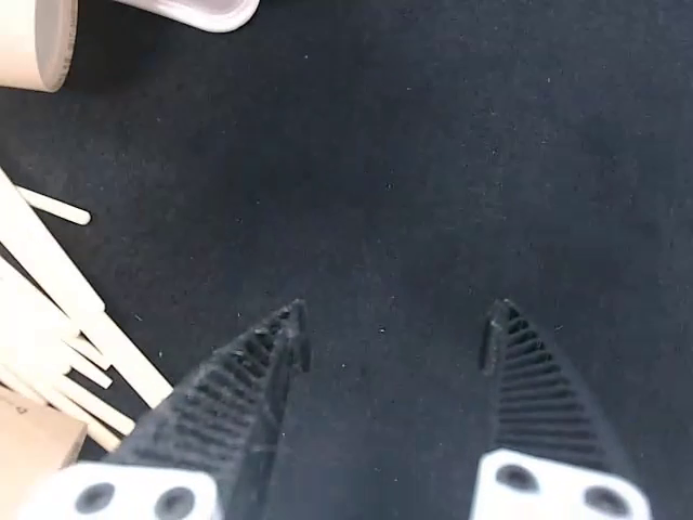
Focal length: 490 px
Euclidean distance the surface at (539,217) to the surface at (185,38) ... 17 centimeters
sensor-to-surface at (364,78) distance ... 22 centimeters
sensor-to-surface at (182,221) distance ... 21 centimeters
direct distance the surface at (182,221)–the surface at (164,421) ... 13 centimeters
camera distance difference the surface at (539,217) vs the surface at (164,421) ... 14 centimeters
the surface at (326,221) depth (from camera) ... 22 centimeters
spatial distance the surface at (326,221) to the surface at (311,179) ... 2 centimeters
